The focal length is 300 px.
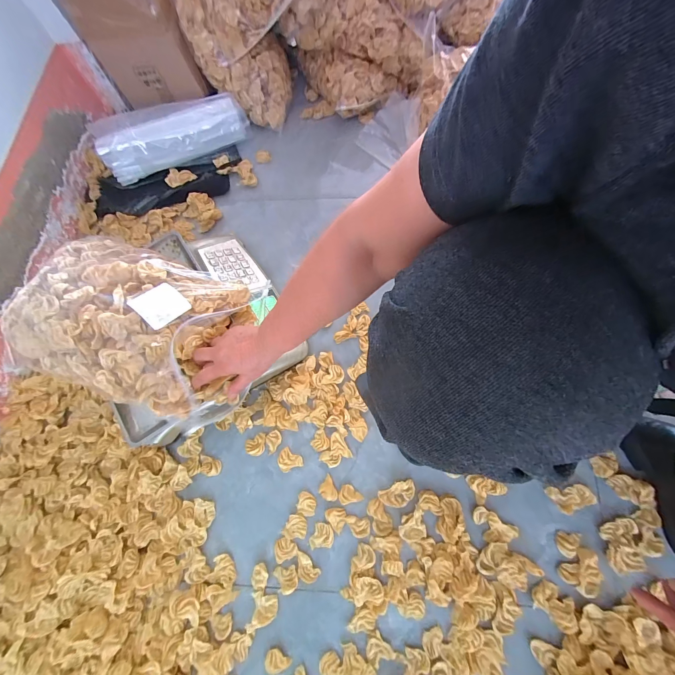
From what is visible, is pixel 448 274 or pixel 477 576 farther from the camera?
pixel 477 576

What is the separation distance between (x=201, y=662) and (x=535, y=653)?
52.6cm

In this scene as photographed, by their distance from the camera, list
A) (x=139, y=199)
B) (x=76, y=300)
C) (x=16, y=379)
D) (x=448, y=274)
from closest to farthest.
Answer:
(x=448, y=274) < (x=76, y=300) < (x=16, y=379) < (x=139, y=199)

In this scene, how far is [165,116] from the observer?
2.339 ft

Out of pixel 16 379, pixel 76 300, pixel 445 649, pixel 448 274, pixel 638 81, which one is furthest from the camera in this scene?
pixel 16 379

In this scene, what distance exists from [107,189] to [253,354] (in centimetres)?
63.2

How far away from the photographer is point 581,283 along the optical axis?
0.485 feet

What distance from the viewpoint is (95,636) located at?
1.579 feet

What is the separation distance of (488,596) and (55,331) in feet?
2.503

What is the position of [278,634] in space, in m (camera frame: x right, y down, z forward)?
(-0.097, 0.489, 0.498)

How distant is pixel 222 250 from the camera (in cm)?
65.4

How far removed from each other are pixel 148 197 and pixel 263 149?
31.3cm

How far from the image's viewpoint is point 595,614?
47.2 cm

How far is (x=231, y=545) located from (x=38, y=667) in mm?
327

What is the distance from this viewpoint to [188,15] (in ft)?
2.166

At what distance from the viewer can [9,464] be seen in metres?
0.579

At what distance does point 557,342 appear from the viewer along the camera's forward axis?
0.137 meters

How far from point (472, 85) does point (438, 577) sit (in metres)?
0.633

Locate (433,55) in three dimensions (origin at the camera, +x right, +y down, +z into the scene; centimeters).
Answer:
(21.9, -64.4, 69.1)

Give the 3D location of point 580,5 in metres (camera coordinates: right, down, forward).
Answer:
(0.085, -0.117, 0.106)

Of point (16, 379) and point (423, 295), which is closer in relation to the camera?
point (423, 295)

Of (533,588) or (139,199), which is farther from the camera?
(139,199)

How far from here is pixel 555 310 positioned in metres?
0.141
